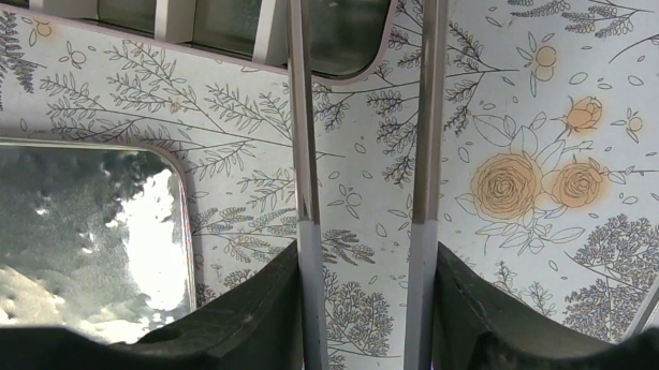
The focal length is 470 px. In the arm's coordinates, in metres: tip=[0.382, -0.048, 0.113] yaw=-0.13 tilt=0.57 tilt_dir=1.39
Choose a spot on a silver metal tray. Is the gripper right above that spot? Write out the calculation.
Silver metal tray: pixel (52, 245)
Where the gripper would land: (363, 165)
Error right in the picture ≈ -0.176 m
Error up in the picture ≈ -0.042 m
Picture right, in the arm's axes = (cos(yaw), sin(yaw)) = (cos(-0.13), sin(-0.13)) = (0.992, -0.130)
Picture up, in the arm's axes = (-sin(yaw), cos(yaw)) = (0.130, 0.992)
Move = error right × picture right + error up × picture up = -0.176 × (0.992, -0.130) + (-0.042) × (0.130, 0.992) = (-0.180, -0.019) m
New position = tip + move = (0.382, -0.048) + (-0.180, -0.019) = (0.202, -0.067) m
Distance to move = √((-0.180)² + (-0.019)²) = 0.181 m
Lined up (within 0.02 m)? 0.181 ≥ 0.02, so no
